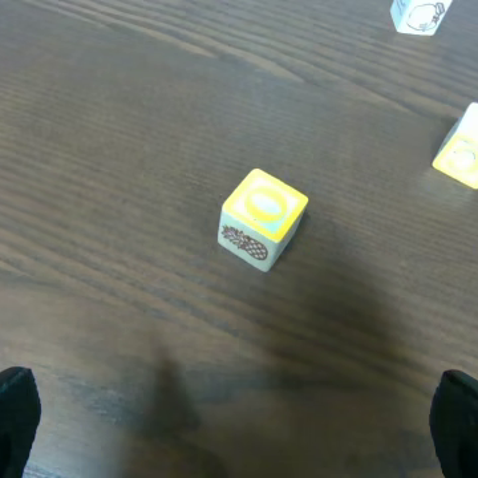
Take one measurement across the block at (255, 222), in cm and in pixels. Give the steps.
True size ~ 4.1 cm
Opposite edges: (235, 254), (282, 182)
Size in pixels = sqrt((282 - 235)**2 + (254 - 182)**2) = 86 px
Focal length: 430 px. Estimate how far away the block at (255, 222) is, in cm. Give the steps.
Depth = focal length * true size / size in pixels = 430 * 4.1 / 86 = 20.5 cm
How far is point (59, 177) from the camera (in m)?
0.225
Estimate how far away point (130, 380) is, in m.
0.178
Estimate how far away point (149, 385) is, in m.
0.177
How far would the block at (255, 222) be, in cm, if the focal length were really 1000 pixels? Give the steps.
Depth = focal length * true size / size in pixels = 1000 * 4.1 / 86 = 47.7 cm
